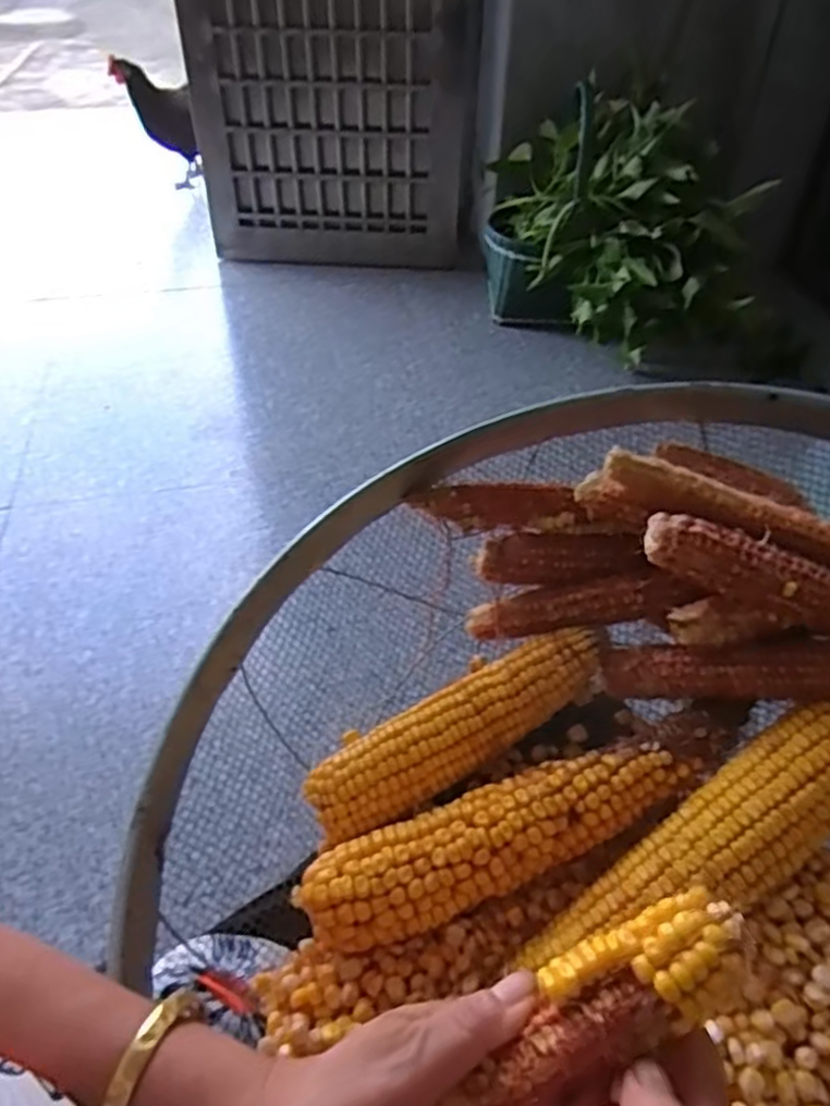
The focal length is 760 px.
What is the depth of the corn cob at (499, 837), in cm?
38.9
